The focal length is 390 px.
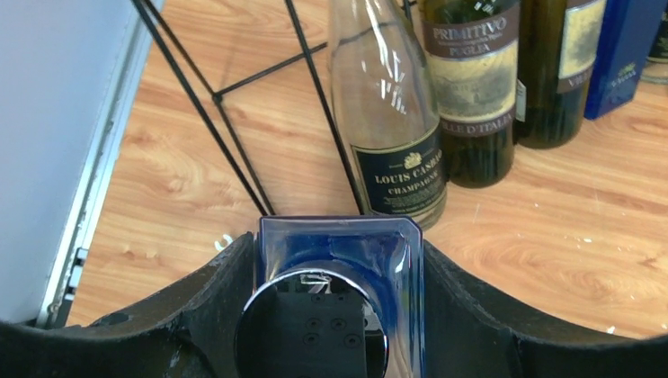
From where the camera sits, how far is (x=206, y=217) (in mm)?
405

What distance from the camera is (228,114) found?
421mm

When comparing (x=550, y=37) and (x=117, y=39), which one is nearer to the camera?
(x=550, y=37)

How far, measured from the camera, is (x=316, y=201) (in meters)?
0.41

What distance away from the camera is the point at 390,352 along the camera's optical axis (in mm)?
119

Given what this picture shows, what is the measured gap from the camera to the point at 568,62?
32.3 centimetres

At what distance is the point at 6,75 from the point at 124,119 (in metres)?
0.12

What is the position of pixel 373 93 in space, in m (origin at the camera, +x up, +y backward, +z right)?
(0.067, -0.274, 0.028)

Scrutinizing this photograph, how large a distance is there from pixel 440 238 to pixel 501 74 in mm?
186

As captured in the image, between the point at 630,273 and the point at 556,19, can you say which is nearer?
the point at 556,19

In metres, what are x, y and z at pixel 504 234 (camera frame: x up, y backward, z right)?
(-0.050, -0.422, 0.187)

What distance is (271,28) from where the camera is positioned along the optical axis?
0.43 m

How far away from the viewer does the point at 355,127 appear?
0.29m

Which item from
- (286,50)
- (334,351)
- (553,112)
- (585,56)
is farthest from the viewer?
(286,50)

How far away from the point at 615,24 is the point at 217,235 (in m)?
0.42

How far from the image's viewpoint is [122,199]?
0.40 m

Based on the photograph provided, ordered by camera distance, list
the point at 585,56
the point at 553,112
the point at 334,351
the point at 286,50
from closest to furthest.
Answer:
the point at 334,351 < the point at 585,56 < the point at 553,112 < the point at 286,50

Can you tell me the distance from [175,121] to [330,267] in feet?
1.17

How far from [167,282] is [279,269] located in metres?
0.31

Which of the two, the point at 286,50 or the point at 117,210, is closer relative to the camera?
the point at 117,210

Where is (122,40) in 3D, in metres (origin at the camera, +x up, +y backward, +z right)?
(0.178, -0.469, -0.254)

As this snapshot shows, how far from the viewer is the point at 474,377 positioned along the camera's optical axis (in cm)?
7.4

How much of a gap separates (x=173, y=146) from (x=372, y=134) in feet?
0.77
